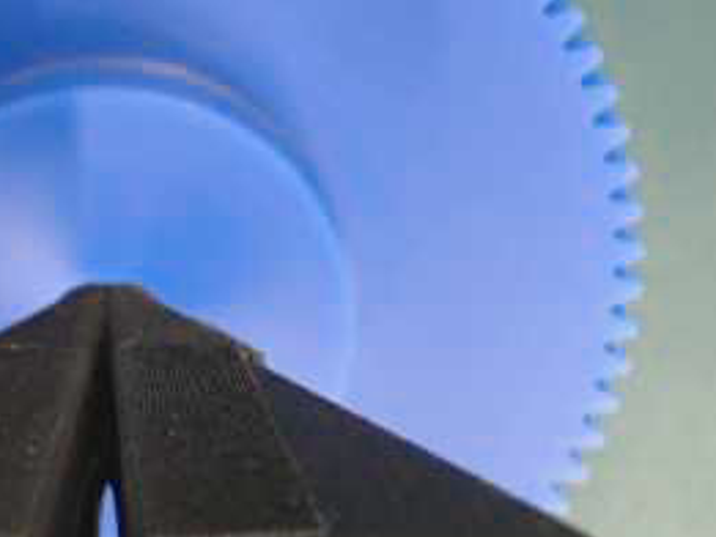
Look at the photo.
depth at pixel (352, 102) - 19.4 centimetres
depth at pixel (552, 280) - 20.4 centimetres
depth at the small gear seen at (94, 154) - 18.4 centimetres
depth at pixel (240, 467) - 11.1 centimetres
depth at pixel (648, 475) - 23.0 centimetres
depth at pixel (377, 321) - 20.2 centimetres
